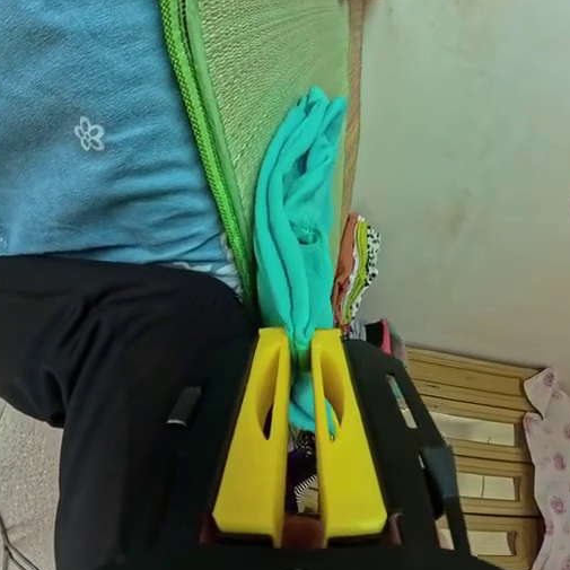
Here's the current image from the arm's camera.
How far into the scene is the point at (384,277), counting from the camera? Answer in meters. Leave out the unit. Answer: 1.874
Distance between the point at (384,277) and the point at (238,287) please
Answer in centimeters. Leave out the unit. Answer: 169.1
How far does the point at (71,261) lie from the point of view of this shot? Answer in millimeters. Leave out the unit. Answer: 279
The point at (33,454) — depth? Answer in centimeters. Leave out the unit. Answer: 57.9
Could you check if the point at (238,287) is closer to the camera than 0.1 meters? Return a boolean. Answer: False
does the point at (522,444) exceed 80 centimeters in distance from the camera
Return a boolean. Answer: True
